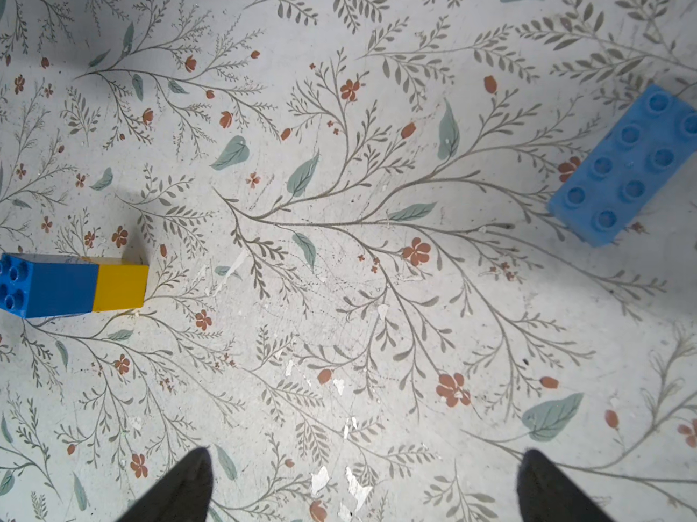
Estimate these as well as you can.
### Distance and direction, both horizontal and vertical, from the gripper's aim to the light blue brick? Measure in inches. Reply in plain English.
You'd go 4.6 inches to the right and 2.0 inches up.

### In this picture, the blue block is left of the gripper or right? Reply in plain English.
Left, no doubt.

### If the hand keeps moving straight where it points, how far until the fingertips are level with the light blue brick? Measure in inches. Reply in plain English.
Around 4.1 inches to go.

